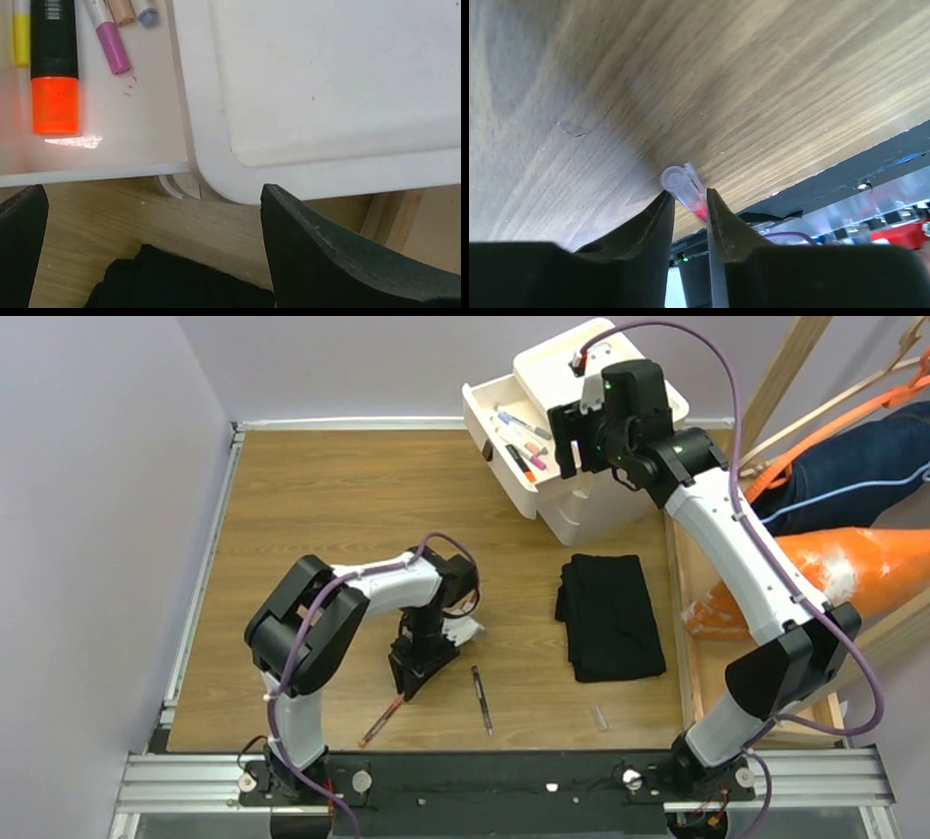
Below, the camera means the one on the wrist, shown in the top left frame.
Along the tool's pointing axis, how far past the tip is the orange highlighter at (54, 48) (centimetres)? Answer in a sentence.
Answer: Depth-wise, along the approach, the orange highlighter at (54, 48) lies in front of the fingers by 12.6 centimeters.
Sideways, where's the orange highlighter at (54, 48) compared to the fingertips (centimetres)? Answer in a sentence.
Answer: The lateral shift required before the jaws line up with the orange highlighter at (54, 48) is 6.0 centimeters to the left.
